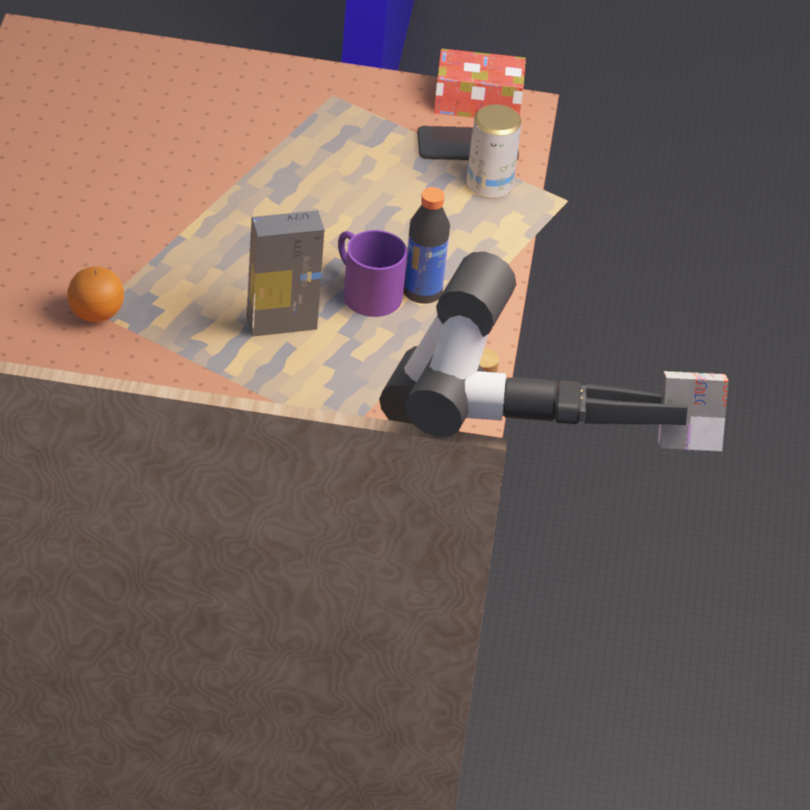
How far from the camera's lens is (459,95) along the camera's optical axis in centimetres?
410.1

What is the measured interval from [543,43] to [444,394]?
7.560 ft

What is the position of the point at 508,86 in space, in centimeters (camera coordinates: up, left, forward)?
(45.7, -14.8, 408.3)

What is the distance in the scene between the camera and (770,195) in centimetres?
525.1

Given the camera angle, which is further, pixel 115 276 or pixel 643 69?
pixel 643 69

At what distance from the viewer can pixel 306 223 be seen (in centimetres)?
365.8

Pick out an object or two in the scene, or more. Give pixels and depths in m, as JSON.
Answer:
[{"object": "box", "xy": [478, 82], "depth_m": 4.083}]

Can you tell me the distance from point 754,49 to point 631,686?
168.4 centimetres

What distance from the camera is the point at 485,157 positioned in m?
3.946

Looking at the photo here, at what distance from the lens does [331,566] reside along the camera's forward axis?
3590 millimetres

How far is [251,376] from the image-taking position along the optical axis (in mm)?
3703

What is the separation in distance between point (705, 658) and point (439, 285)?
36.29 inches

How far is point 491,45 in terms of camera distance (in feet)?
18.097

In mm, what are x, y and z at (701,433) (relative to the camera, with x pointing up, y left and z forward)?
(-34, -351, 3378)

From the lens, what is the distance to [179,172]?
3989mm

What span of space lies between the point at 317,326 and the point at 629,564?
0.983m

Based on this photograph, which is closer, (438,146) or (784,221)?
(438,146)

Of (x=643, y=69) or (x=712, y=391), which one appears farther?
(x=643, y=69)
